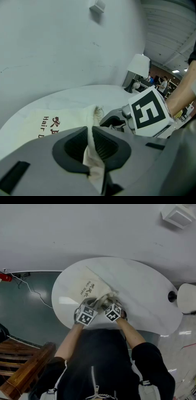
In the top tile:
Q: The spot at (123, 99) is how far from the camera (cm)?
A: Around 46.7 centimetres
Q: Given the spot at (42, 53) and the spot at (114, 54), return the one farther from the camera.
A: The spot at (114, 54)
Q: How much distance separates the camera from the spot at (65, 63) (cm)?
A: Around 28.0 centimetres
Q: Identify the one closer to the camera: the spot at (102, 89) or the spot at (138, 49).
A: The spot at (102, 89)
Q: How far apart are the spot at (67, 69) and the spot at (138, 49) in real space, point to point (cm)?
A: Around 144.0 centimetres
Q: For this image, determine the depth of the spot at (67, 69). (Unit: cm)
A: Around 30.6 centimetres
